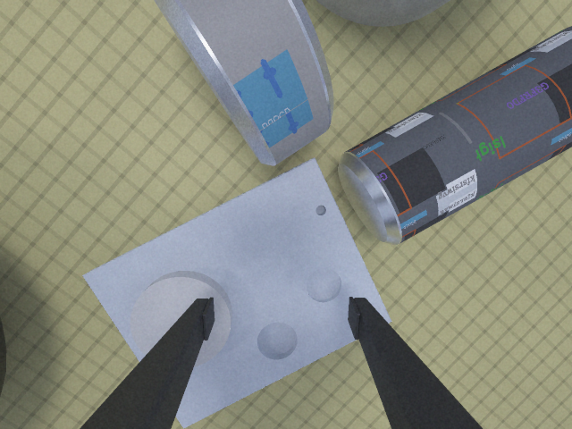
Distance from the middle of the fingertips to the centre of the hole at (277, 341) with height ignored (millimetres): 37
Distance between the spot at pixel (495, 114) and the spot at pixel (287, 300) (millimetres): 136
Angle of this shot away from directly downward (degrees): 10
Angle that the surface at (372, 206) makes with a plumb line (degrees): 1
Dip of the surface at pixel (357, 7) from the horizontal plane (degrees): 84
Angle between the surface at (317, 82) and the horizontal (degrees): 40
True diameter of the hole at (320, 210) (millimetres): 6
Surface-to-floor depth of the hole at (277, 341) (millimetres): 5
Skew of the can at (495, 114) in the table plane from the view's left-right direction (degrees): 29
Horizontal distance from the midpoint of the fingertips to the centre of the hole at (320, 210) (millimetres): 48
